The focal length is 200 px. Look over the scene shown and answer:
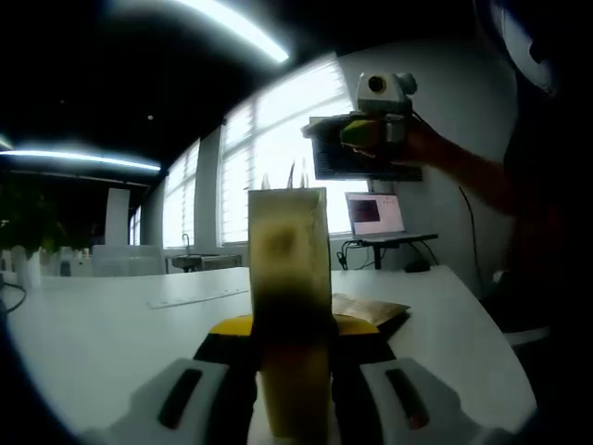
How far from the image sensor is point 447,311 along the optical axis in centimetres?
23.0

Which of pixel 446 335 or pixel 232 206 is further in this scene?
pixel 232 206

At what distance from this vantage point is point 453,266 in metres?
0.957

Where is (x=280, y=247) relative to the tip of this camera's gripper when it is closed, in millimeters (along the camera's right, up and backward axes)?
(-5, 40, 37)

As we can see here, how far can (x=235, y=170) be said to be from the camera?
250.3 centimetres

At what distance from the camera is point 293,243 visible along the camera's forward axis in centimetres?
8.7

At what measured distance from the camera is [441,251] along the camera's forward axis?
40.26 inches

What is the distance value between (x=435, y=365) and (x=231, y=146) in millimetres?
3026

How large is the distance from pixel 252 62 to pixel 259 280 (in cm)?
295.7

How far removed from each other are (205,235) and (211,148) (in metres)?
1.459

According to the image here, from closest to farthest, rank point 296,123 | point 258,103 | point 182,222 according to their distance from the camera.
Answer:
point 296,123, point 258,103, point 182,222

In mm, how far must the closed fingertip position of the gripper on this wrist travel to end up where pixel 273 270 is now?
50

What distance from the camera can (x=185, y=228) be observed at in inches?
129.14

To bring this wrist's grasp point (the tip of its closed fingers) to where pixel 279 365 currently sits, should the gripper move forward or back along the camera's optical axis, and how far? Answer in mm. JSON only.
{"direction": "back", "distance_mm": 46}

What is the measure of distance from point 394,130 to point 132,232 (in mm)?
7393

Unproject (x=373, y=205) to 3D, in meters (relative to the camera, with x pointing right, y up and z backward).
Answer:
(0.447, 0.116, -1.074)

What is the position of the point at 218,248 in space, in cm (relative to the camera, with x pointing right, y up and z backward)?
(-109.1, -32.8, -257.7)

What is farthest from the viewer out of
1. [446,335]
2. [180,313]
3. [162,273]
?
[162,273]

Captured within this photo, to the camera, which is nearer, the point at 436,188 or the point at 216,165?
the point at 436,188

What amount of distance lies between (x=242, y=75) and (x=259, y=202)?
309.2 cm

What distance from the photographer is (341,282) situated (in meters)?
0.617

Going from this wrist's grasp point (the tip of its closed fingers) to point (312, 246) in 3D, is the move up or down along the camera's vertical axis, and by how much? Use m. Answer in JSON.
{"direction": "up", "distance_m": 0.041}

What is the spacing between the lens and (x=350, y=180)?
1.039 m

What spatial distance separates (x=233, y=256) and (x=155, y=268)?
1.247m

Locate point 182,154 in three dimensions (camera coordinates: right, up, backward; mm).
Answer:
(-2586, 1616, -3733)

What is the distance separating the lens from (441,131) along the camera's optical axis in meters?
1.002

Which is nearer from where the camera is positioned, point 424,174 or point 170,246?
point 424,174
